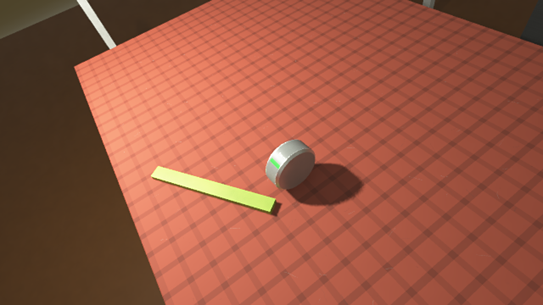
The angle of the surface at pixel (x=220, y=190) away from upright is 90°.
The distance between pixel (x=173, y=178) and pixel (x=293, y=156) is 253 millimeters.
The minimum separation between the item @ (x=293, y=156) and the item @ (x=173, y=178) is 18 millimeters.
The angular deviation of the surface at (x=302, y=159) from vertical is 0°.
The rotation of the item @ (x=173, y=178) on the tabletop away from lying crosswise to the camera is 23°.
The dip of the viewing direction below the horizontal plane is 50°.
